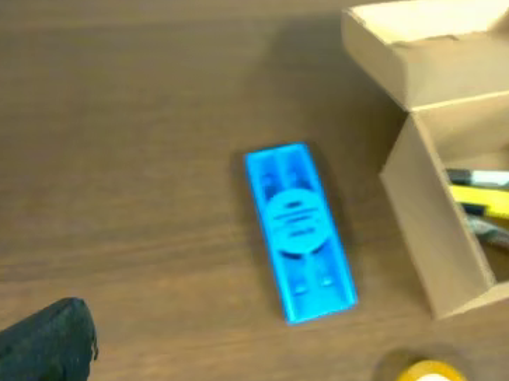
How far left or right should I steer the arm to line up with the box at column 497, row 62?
Right 15.5 cm
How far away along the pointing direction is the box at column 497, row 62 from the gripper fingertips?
32.3 cm
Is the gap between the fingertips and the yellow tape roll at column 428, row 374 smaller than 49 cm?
Yes
